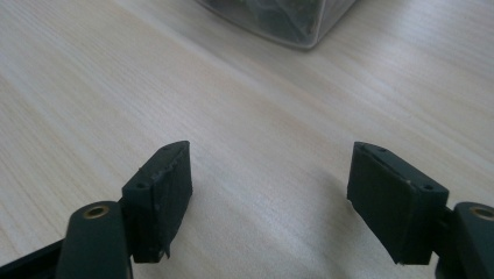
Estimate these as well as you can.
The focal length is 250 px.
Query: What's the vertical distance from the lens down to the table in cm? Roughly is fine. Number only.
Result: 11
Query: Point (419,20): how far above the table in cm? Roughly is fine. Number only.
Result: 0
